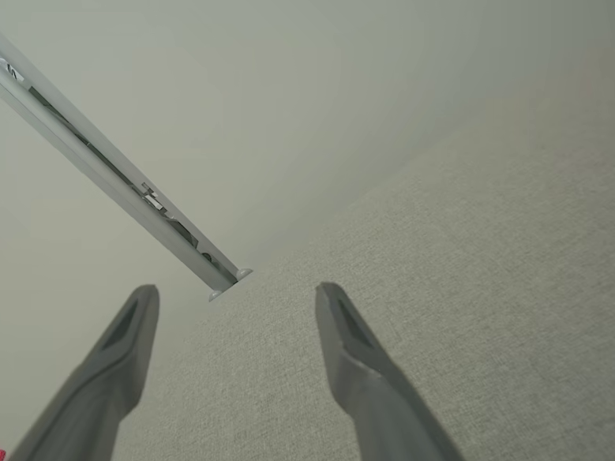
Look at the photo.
estimated depth of point x=304, y=339: 30.8 cm
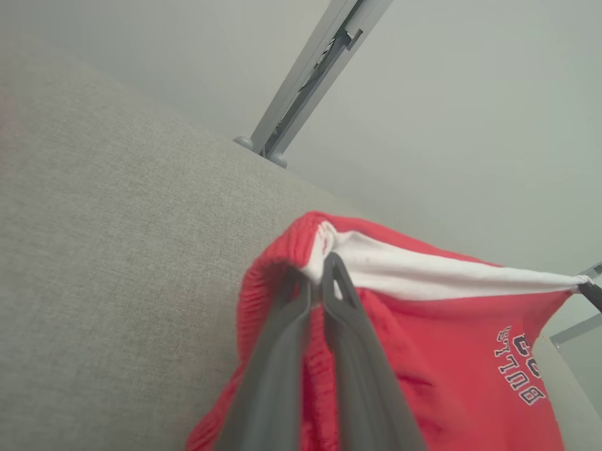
estimated depth of point x=210, y=368: 14.5 cm
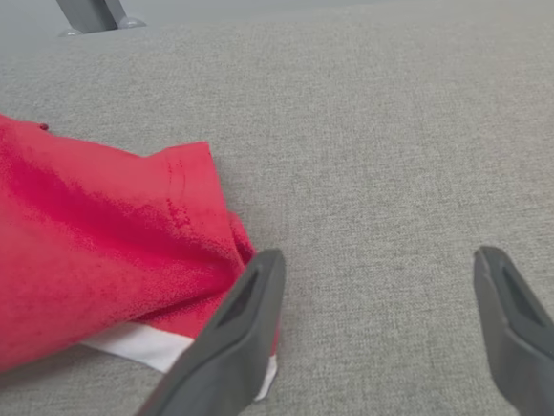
estimated depth of point x=2, y=381: 18.1 cm
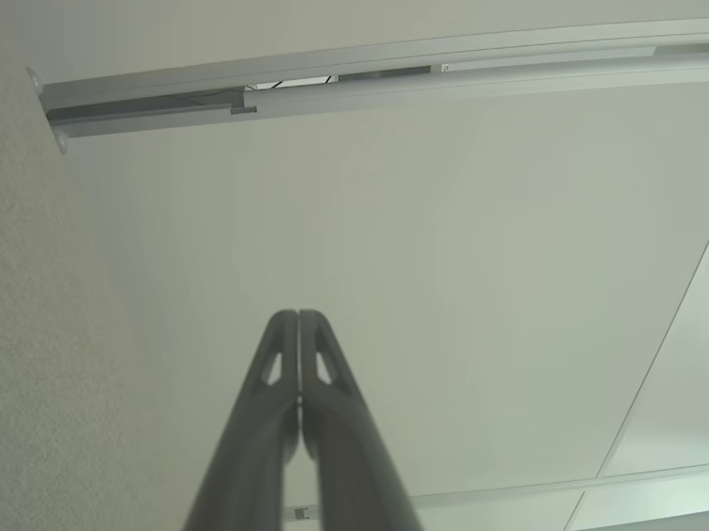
estimated depth of point x=309, y=293: 74.0 cm
